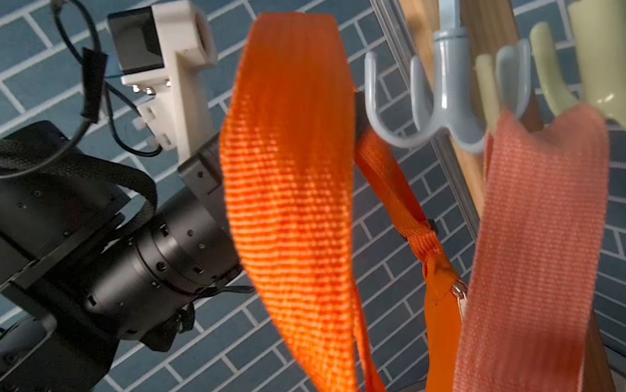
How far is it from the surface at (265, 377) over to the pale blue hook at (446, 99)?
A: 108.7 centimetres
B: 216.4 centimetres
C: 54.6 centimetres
C
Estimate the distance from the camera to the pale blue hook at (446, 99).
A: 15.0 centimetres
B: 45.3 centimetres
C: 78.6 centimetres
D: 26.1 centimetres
A
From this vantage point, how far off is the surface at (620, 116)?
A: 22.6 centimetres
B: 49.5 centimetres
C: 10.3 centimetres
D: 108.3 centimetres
C
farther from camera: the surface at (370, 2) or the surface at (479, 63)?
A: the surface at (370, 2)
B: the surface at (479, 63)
A
